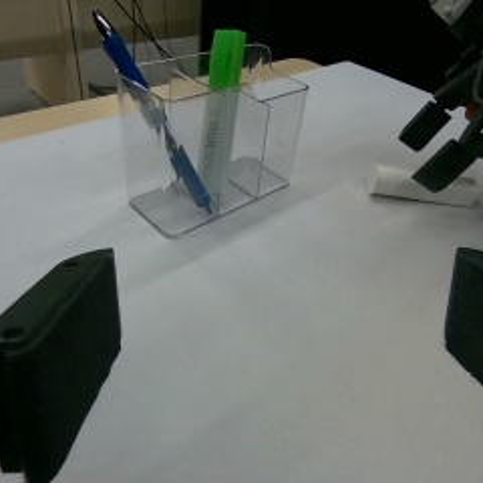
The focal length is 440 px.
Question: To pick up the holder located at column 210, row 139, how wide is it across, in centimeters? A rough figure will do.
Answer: roughly 13 centimeters

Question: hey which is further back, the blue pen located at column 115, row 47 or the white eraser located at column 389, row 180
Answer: the white eraser

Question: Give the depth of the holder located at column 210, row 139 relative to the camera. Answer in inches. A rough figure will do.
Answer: roughly 11 inches

